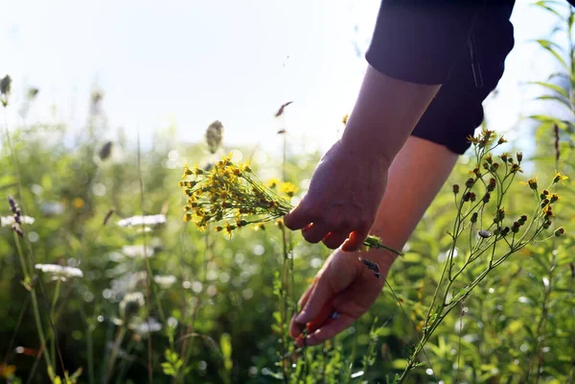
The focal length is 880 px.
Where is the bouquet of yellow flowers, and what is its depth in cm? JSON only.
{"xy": [241, 200], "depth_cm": 87.0}
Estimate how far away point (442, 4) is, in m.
0.804
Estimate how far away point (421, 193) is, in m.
1.017
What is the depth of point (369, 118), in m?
0.829
